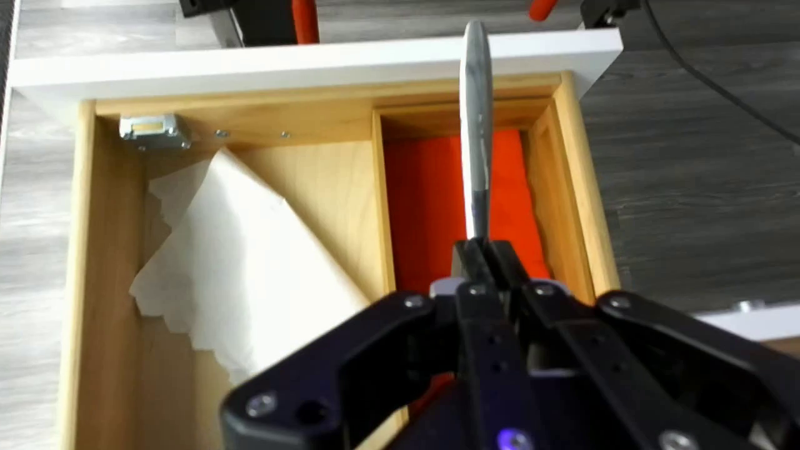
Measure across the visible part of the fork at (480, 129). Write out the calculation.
True size ≈ 1.1 cm
Edges: (461, 129), (492, 129)
Apparent size = 492 - 461 = 31 px
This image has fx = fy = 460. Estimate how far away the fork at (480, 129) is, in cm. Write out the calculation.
Distance = focal length × true size / apparent size = 460 × 1.1 / 31 = 16.3 cm
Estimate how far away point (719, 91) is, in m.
1.33
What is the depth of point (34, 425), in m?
1.00
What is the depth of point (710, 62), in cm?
136.8
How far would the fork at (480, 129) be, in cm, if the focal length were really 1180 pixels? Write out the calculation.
Distance = focal length × true size / apparent size = 1180 × 1.1 / 31 = 41.9 cm
